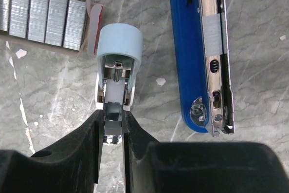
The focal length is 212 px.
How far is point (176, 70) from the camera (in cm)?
16.9
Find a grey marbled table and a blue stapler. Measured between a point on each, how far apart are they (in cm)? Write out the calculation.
Grey marbled table: at (281, 135), depth ≈ 18.5 cm
Blue stapler: at (186, 47), depth ≈ 15.3 cm
Offset in the image plane ≈ 11.8 cm
Depth offset = 18.5 − 15.3 = 3.2 cm
Total distance = √(offset in the image plane² + depth offset²) = √(11.8² + 3.2²) = 12.2 cm
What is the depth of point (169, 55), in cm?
16.5
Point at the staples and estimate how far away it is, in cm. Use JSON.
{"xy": [38, 19], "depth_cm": 15.1}
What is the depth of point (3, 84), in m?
0.172
